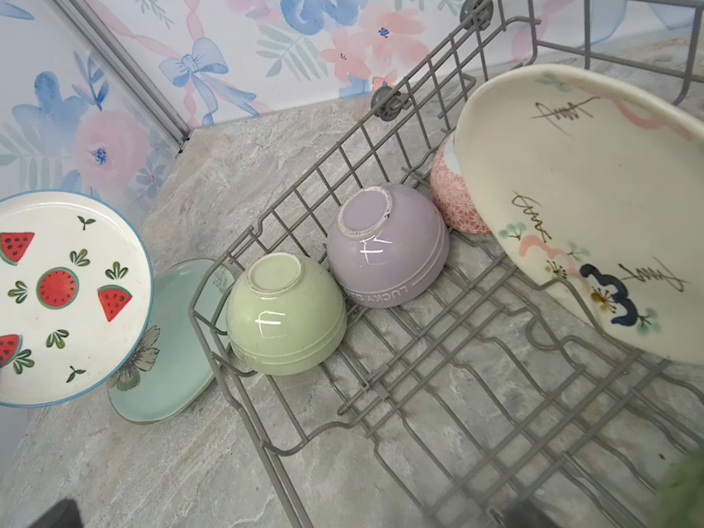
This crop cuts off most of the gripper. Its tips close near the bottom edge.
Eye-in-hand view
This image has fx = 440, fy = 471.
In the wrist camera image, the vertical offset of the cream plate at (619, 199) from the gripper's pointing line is 1.1 centimetres up.
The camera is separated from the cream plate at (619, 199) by 24.7 centimetres.
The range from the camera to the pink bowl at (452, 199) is 39.3 centimetres.
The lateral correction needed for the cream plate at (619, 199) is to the right.
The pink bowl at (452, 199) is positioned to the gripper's right.
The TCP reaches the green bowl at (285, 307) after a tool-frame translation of 0.3 centimetres left, 10.3 centimetres down and 25.7 centimetres forward.
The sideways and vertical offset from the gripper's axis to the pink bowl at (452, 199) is 14.6 centimetres right and 3.5 centimetres down.
